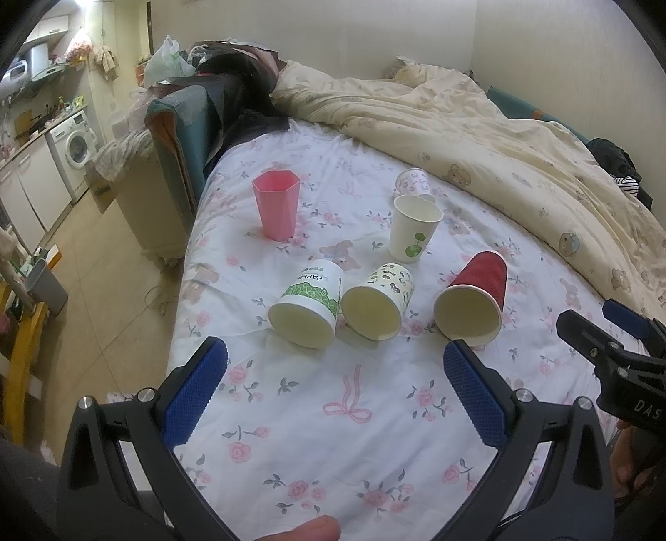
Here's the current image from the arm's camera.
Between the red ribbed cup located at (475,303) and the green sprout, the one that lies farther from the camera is the green sprout.
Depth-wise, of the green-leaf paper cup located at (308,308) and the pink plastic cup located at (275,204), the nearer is the green-leaf paper cup.
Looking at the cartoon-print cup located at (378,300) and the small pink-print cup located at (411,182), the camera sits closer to the cartoon-print cup.
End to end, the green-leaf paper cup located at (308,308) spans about 4 inches.
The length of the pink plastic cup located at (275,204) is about 4 inches.
